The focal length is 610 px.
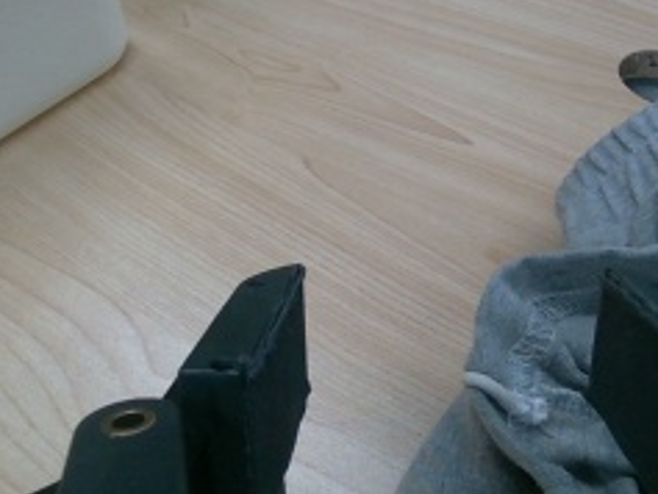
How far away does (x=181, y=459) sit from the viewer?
0.204 feet

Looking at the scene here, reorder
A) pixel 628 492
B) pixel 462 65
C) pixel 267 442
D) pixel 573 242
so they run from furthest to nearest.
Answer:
pixel 462 65 > pixel 573 242 > pixel 628 492 > pixel 267 442

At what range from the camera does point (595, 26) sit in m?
0.328

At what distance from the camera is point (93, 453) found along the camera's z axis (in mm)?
63

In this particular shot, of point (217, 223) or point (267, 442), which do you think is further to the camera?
point (217, 223)

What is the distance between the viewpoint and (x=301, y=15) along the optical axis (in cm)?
34.3

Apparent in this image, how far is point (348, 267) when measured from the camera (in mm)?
230

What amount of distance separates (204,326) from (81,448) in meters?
0.153

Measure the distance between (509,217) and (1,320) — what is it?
192 mm

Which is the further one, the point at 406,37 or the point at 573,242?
the point at 406,37

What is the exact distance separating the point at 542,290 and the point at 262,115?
185mm

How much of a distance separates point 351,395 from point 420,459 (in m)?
0.062

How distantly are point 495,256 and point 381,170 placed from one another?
2.54 inches

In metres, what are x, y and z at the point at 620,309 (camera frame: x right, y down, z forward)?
(0.043, 0.009, 0.085)

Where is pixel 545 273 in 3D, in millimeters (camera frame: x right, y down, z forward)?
(52, 6, 139)

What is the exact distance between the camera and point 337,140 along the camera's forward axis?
276mm

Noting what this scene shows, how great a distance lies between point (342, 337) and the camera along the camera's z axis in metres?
0.211

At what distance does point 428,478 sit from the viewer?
5.18 inches

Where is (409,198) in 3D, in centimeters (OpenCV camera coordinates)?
(3.4, -2.0, 25.1)

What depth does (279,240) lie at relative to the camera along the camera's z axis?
240 millimetres

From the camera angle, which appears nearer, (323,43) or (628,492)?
(628,492)

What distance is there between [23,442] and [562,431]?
0.526 ft

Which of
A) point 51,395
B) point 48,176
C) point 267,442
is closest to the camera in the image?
point 267,442
